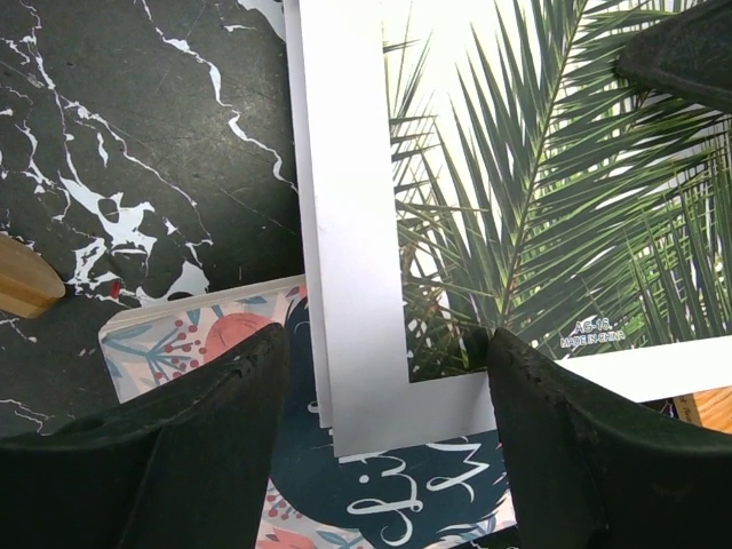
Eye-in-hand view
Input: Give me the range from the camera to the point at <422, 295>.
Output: The depth is 14.4 cm.
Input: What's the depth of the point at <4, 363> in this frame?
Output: 19.6 cm.
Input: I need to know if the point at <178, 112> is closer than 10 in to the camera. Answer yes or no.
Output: yes
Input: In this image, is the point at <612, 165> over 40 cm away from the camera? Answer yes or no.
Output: no
